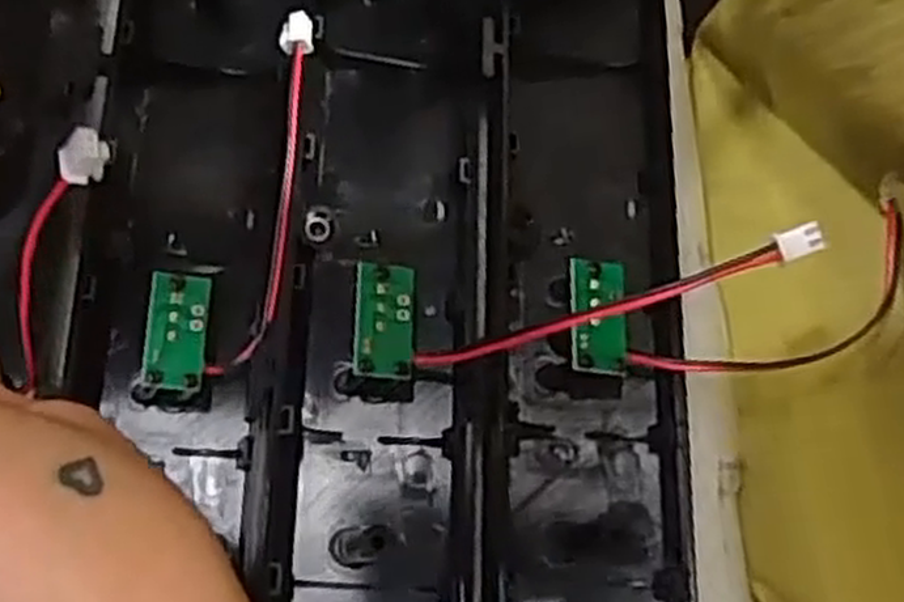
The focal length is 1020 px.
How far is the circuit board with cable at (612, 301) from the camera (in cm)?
23.6
